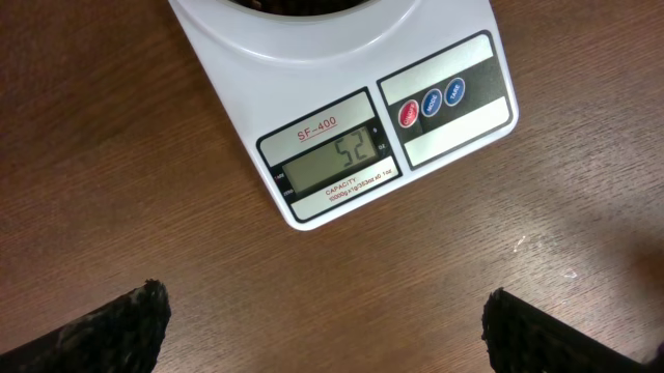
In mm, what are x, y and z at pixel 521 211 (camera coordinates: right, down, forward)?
(127, 16, 225)

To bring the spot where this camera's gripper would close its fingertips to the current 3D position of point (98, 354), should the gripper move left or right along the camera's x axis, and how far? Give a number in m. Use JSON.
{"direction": "left", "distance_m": 0.049}

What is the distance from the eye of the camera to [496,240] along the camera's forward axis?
0.227 metres

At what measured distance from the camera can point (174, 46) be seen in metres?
0.190

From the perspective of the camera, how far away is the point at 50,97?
18.9cm

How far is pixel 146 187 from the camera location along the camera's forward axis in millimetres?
202

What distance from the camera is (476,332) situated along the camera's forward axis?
0.778ft

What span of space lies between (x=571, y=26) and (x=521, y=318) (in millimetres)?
209

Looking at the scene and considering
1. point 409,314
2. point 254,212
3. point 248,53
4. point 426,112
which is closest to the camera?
point 248,53

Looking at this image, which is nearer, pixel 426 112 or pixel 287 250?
pixel 426 112

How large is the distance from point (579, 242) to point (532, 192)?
0.053 metres

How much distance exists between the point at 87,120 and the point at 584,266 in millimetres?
337

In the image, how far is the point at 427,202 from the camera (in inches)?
8.59

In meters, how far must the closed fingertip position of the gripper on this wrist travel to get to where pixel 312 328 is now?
0.145

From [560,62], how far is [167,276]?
0.283 m

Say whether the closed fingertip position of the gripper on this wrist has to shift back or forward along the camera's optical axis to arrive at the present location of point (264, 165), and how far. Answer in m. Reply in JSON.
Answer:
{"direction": "forward", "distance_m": 0.090}

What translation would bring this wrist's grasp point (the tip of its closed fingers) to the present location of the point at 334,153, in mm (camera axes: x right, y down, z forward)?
(2, -53, 94)

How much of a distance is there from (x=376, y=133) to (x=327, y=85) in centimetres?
3.8

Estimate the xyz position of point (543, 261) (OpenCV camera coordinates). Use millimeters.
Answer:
(147, 52, 233)

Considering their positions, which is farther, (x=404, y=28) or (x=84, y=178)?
(x=84, y=178)

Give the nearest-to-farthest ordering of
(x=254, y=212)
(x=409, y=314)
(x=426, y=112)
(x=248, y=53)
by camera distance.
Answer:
(x=248, y=53)
(x=426, y=112)
(x=254, y=212)
(x=409, y=314)

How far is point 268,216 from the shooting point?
211 millimetres

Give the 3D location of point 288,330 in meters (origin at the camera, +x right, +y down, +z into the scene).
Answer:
(-0.029, 0.095, 0.225)

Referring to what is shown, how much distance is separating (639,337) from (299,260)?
261mm

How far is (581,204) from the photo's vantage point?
22.8 cm

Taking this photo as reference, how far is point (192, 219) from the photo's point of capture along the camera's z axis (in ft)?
0.680

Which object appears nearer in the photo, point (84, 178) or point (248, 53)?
point (248, 53)
